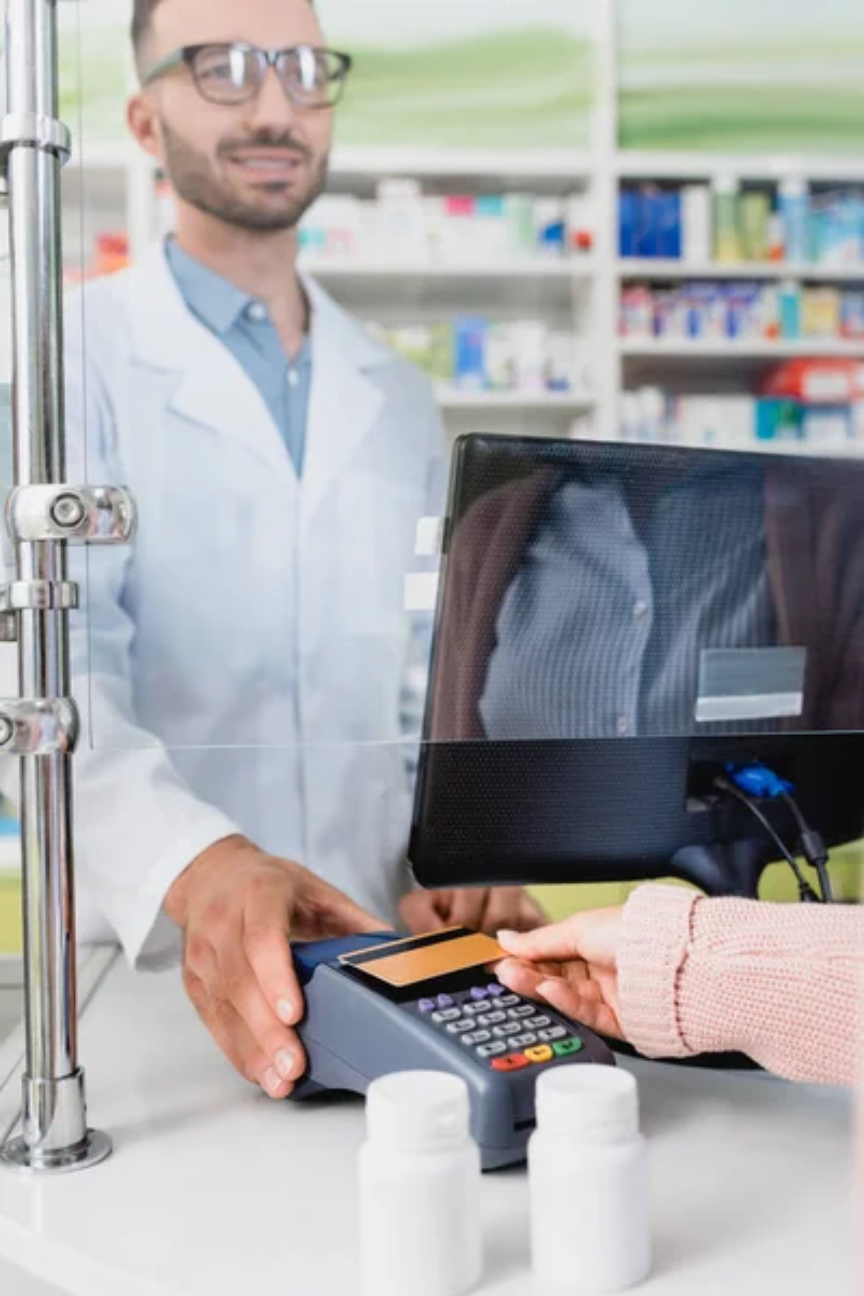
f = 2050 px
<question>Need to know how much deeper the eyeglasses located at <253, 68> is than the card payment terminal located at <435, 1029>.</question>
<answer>26.0 centimetres</answer>
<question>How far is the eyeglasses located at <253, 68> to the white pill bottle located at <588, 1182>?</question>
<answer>72.3 centimetres</answer>
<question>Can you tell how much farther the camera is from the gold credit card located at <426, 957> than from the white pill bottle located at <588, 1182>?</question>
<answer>21.5 centimetres</answer>
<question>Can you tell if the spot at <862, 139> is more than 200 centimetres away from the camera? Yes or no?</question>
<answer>no</answer>
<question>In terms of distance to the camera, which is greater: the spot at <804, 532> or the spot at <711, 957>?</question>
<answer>the spot at <804, 532></answer>
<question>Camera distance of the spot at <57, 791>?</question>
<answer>100.8 centimetres</answer>
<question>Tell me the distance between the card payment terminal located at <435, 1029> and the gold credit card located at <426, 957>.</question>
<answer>8.3 centimetres</answer>
